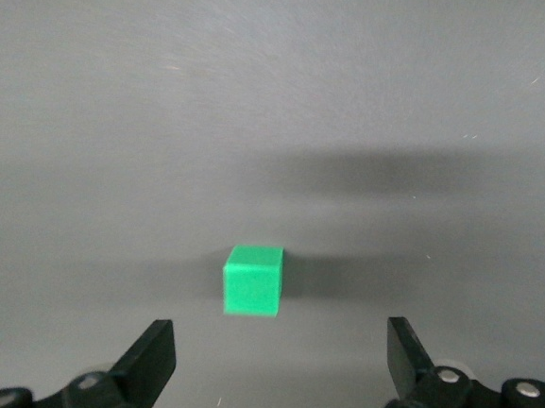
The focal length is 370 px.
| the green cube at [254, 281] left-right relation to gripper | Left. |
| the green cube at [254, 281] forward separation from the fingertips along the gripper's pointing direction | 7 cm. |
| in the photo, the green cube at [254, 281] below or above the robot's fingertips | Above. |
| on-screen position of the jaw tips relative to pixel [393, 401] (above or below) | Above. |
